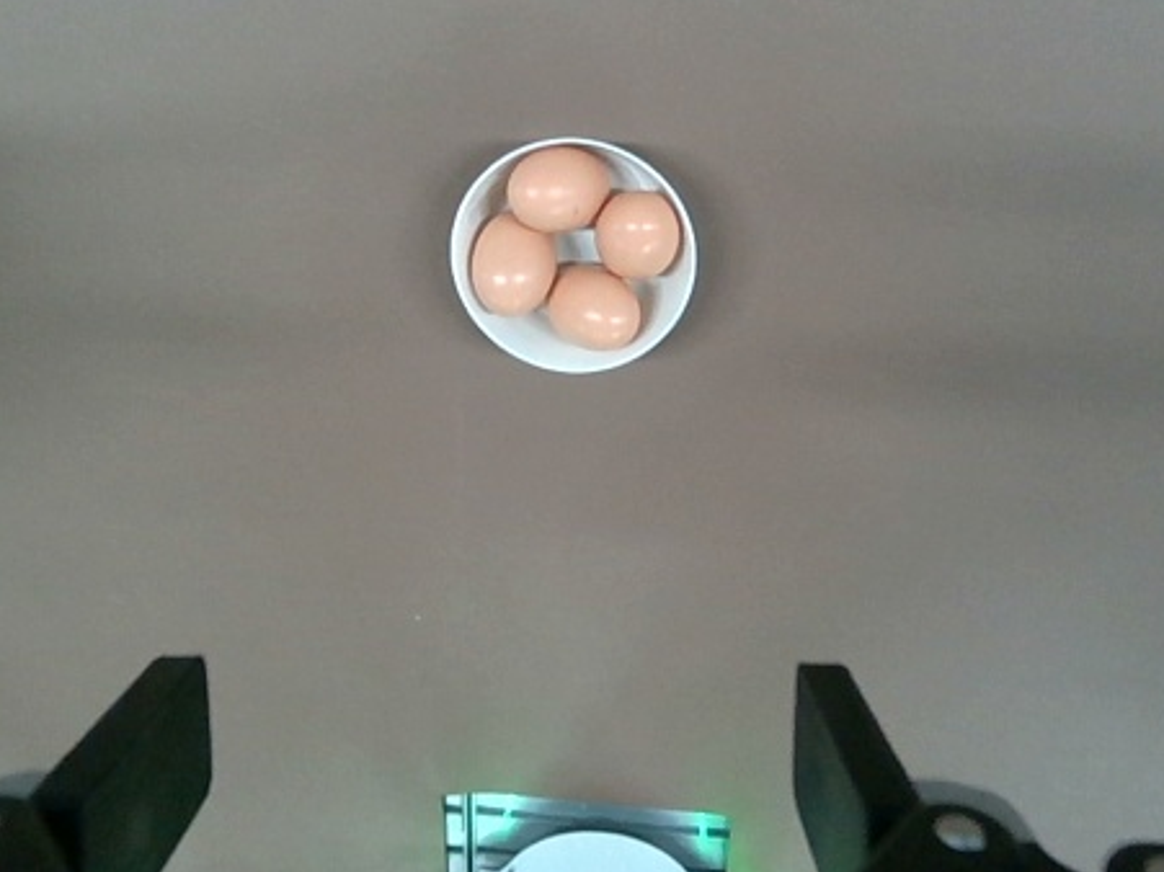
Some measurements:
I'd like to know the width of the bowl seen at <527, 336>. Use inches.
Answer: About 4.8 in.
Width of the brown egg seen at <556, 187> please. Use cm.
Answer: About 4.8 cm.
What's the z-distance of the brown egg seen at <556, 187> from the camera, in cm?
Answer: Maybe 47.2 cm.
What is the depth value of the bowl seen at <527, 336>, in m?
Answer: Approximately 0.513 m.
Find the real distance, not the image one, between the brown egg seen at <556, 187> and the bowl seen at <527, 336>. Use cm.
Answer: That's roughly 8.4 cm.
